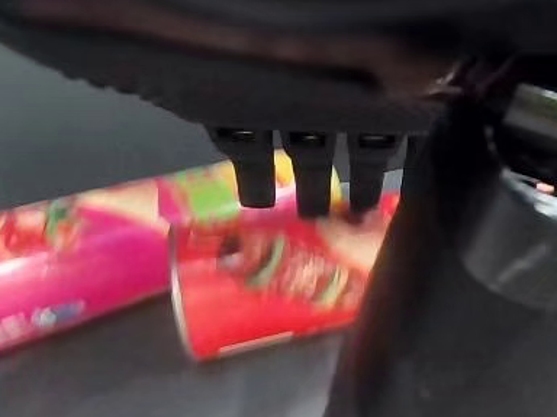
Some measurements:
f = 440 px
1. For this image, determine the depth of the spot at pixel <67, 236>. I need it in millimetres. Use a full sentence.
From where the picture was taken, the spot at pixel <67, 236> is about 242 millimetres away.
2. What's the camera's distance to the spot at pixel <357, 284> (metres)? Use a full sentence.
The camera is separated from the spot at pixel <357, 284> by 0.207 metres.
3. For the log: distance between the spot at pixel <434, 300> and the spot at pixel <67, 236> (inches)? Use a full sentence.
The Euclidean distance from the spot at pixel <434, 300> to the spot at pixel <67, 236> measures 8.7 inches.
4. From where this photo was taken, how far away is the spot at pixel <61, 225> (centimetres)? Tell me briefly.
The depth of the spot at pixel <61, 225> is 24.5 centimetres.
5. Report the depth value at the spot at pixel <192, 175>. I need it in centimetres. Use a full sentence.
The estimated depth of the spot at pixel <192, 175> from the camera is 27.6 centimetres.
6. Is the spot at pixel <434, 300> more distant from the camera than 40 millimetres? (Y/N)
Y
